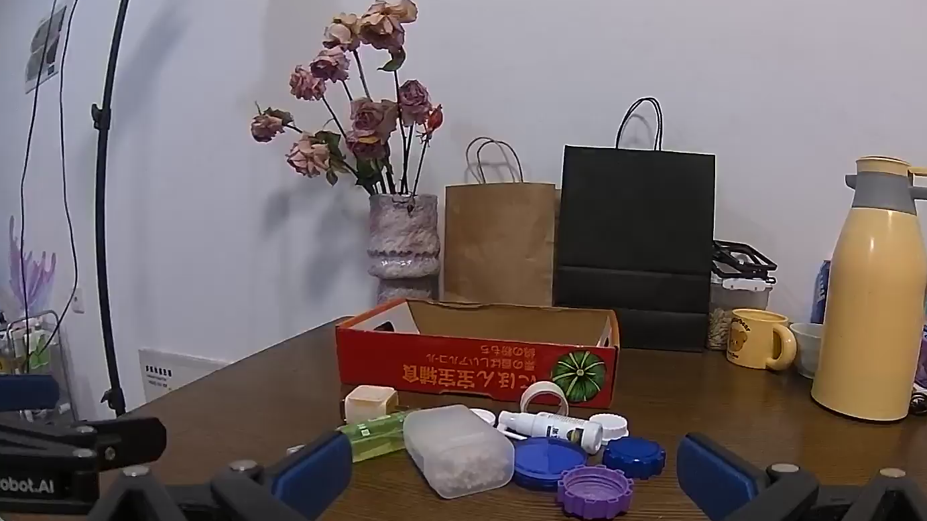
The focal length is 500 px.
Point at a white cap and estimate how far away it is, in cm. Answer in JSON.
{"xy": [613, 425], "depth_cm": 45.0}
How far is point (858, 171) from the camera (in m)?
0.491
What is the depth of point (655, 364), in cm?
71.5
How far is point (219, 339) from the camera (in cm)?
109.3
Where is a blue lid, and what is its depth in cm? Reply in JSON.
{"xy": [542, 459], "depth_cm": 38.5}
